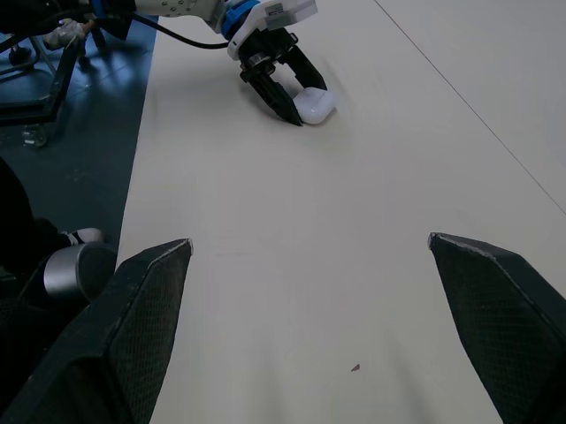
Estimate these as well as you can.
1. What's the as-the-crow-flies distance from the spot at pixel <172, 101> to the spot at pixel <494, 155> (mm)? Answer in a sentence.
It comes to 378 mm.
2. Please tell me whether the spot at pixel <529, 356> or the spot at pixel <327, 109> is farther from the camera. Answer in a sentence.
The spot at pixel <327, 109> is deeper.
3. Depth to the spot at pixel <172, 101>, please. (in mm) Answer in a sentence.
It's 430 mm away.
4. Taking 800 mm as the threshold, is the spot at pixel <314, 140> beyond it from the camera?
nope
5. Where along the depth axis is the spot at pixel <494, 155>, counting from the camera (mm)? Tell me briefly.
Roughly 362 mm from the viewpoint.
